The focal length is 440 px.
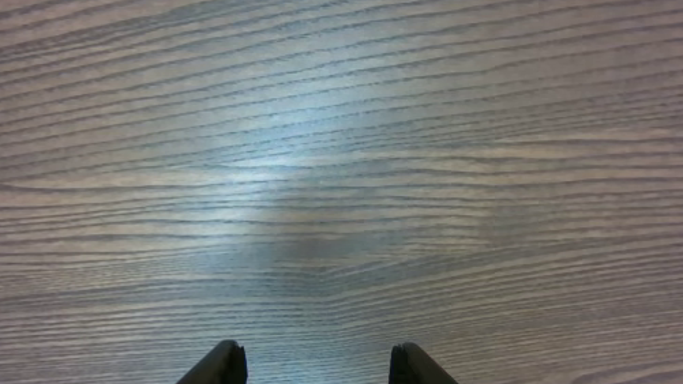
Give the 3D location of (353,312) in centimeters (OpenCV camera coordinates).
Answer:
(0.8, 8.0, 29.0)

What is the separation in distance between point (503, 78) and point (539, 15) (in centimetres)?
4.8

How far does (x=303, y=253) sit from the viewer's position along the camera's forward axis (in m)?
0.287

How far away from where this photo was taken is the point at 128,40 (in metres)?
0.274

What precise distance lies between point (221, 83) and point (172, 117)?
38 mm

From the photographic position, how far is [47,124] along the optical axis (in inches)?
10.60

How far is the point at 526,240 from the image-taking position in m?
0.302

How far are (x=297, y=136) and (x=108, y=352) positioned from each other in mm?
186

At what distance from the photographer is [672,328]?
0.313 meters

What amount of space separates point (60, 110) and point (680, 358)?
1.466ft

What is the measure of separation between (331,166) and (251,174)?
0.171 ft

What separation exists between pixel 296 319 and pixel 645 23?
0.998 ft

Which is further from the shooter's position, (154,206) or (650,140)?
(650,140)

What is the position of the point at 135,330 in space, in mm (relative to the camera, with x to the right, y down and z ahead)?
(-134, 90, 276)

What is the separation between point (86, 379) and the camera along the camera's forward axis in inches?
10.76

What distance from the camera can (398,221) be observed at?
29.3 cm

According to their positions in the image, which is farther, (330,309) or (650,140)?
(650,140)

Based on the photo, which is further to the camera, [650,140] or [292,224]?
[650,140]

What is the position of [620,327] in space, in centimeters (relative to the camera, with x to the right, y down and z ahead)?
(19.1, 9.3, 30.9)

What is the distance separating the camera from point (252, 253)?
0.929 feet

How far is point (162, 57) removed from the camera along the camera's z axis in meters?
0.276
